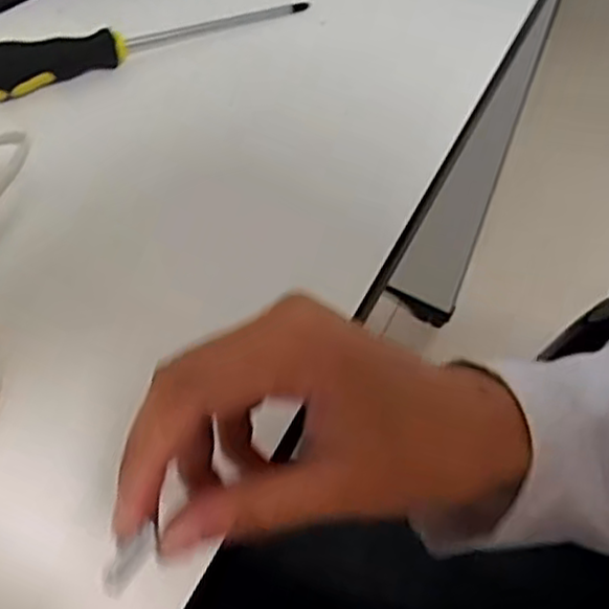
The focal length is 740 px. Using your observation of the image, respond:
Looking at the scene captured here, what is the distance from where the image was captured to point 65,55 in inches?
15.51

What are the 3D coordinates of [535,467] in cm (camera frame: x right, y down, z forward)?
(7.7, 5.3, 26.1)

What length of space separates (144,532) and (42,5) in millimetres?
349

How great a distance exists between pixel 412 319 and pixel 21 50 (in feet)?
2.80

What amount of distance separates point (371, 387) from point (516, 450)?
0.06 metres

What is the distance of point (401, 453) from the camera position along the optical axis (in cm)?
23.3

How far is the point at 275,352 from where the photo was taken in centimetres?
21.7

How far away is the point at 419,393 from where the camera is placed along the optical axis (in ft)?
0.77

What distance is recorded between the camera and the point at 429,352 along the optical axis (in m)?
1.17

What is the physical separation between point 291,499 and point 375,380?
4.2 cm

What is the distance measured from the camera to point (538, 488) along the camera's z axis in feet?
0.88

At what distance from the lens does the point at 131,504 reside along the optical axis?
0.22 m

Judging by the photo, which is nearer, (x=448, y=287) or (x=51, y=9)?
(x=51, y=9)

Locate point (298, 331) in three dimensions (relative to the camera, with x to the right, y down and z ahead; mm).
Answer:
(-2, 7, 219)

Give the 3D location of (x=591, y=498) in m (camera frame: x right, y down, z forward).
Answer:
(0.102, 0.067, 0.281)

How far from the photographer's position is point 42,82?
1.280ft

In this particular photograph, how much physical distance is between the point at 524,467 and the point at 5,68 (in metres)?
0.32

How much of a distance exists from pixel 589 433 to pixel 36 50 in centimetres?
33.2

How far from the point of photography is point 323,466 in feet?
0.75
